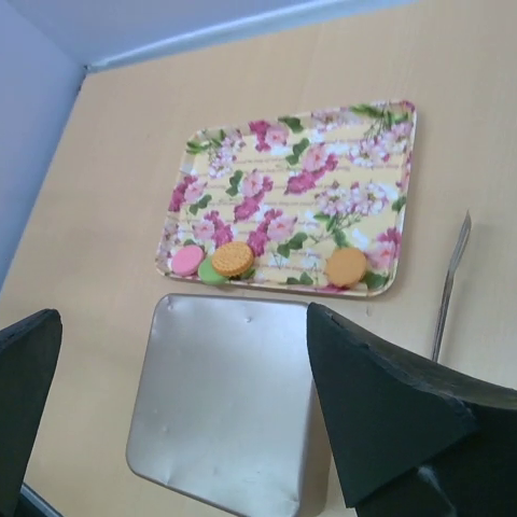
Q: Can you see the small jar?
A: No.
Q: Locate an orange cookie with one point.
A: (x=346, y=266)
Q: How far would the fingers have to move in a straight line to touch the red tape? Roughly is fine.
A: No red tape in view.
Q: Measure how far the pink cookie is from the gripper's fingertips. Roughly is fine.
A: 38 cm.
